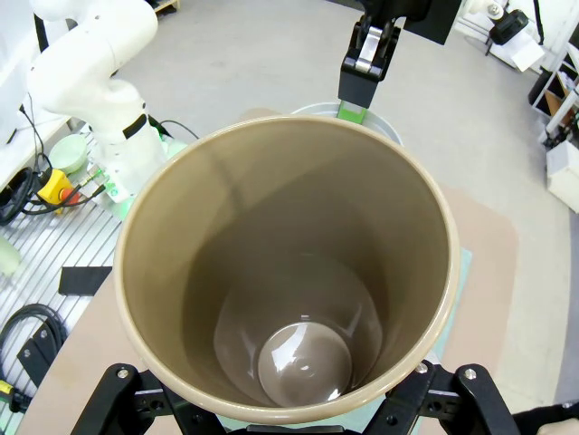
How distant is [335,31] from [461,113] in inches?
50.86

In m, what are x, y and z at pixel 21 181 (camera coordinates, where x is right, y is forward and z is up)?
(-0.707, 0.637, 0.112)

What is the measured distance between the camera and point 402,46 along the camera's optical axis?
2.44 meters

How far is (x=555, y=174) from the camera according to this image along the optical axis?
1.63m

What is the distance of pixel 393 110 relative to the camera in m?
1.98

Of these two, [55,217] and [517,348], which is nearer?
[55,217]

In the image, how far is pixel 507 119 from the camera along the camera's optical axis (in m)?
2.10

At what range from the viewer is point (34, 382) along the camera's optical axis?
43.9 centimetres

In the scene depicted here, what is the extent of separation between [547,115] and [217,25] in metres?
3.04

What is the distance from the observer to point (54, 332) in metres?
0.50

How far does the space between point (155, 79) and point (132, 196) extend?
71.04 inches

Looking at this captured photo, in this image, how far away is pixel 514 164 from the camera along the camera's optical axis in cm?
184.7

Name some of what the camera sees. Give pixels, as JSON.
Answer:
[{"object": "cup", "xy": [289, 273]}]

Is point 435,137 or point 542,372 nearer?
point 542,372

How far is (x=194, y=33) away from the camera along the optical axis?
2.36 m

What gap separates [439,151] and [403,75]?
2.542 ft

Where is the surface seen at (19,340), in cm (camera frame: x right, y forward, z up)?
(-57.5, 48.3, -24.1)

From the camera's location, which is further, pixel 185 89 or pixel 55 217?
pixel 185 89
